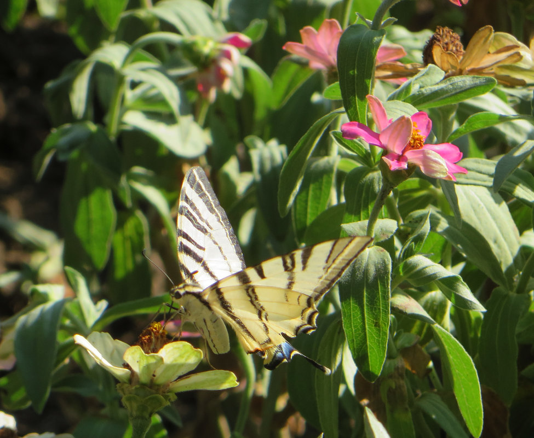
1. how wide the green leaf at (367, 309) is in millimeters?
11 millimeters
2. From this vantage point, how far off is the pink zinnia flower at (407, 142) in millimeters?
225 millimeters
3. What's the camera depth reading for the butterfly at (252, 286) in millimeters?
226 millimeters
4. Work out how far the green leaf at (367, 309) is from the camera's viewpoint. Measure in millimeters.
230 millimeters
